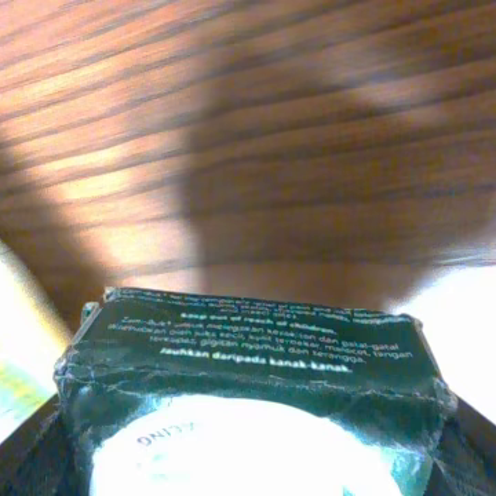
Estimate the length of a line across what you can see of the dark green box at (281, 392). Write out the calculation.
Real size ≈ 5.8 cm
Edge pixels: (59, 392), (451, 392)
Size in pixels = 451 - 59 = 392 px
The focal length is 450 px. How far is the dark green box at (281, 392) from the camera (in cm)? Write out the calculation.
Distance from the camera = focal length × real size / size in pixels = 450 × 5.8 / 392 = 6.7 cm
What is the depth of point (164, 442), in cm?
6.7
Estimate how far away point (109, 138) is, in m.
0.11
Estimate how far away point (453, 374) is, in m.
0.11
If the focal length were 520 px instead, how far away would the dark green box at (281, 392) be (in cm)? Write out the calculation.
Distance from the camera = focal length × real size / size in pixels = 520 × 5.8 / 392 = 7.7 cm
